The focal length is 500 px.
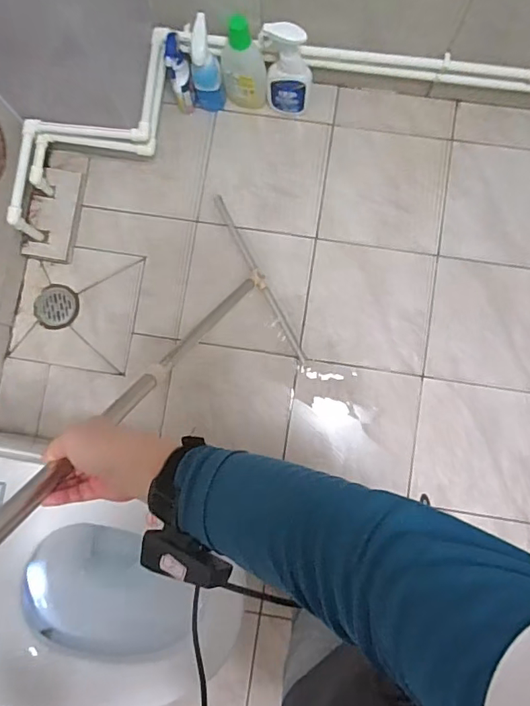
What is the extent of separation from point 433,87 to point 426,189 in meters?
0.227

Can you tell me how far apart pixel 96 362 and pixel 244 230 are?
481mm

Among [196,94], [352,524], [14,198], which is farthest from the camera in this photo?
[196,94]

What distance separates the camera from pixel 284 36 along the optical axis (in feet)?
3.303

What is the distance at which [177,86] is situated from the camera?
1167 mm

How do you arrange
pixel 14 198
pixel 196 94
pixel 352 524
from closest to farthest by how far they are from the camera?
1. pixel 352 524
2. pixel 14 198
3. pixel 196 94

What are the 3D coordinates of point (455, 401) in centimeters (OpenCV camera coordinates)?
(43.7, 11.2, 114.6)

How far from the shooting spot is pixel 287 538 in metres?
0.291

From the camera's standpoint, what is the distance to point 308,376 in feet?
3.853

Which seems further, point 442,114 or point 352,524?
point 442,114

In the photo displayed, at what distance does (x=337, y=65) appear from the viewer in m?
1.133

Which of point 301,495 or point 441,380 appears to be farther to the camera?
point 441,380

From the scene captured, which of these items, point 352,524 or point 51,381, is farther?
point 51,381

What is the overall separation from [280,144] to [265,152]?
1.70 inches

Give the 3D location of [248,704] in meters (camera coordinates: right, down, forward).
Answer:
(-0.037, 0.780, 1.107)

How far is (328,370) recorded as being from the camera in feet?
3.854

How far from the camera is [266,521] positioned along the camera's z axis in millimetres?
300

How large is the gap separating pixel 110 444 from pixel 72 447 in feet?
0.110

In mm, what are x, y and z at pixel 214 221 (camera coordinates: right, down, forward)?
(-124, -320, 1215)

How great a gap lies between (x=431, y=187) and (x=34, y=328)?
1022 mm

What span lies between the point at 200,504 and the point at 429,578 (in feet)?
0.548

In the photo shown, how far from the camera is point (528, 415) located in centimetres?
113.1

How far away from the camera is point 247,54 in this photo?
1.099m
